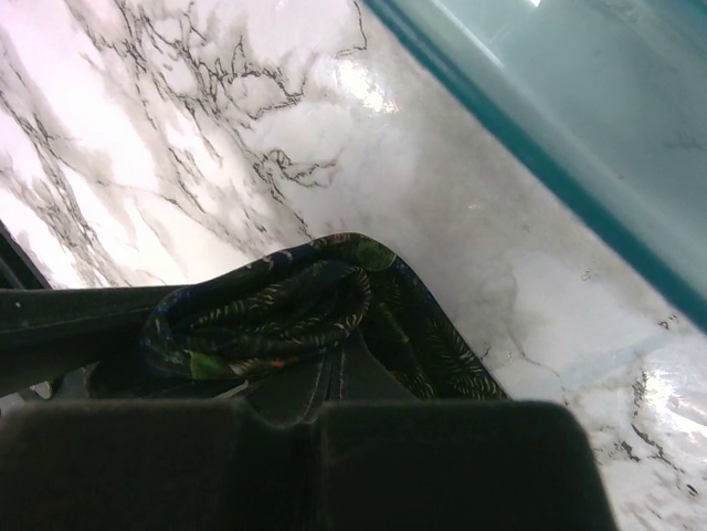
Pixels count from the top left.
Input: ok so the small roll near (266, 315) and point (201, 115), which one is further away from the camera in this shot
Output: point (201, 115)
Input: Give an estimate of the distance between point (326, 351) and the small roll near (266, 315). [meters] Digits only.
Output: 0.019
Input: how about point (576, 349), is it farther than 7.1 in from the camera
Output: no
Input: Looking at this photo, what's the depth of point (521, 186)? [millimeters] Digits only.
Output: 114
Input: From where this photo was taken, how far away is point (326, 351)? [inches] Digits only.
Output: 4.2
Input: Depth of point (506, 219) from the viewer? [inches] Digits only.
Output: 4.7
